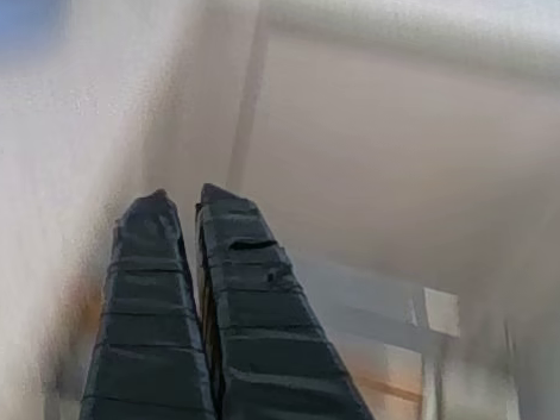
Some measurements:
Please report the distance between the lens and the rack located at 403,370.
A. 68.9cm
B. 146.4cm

A

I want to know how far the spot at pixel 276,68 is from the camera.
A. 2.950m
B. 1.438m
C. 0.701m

C

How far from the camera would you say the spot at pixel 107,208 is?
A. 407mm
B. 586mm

A

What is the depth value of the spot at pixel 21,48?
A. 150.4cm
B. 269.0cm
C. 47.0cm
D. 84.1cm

C

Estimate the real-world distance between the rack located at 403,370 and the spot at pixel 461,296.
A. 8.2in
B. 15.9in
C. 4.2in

A

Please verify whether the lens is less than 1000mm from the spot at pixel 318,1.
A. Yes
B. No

A

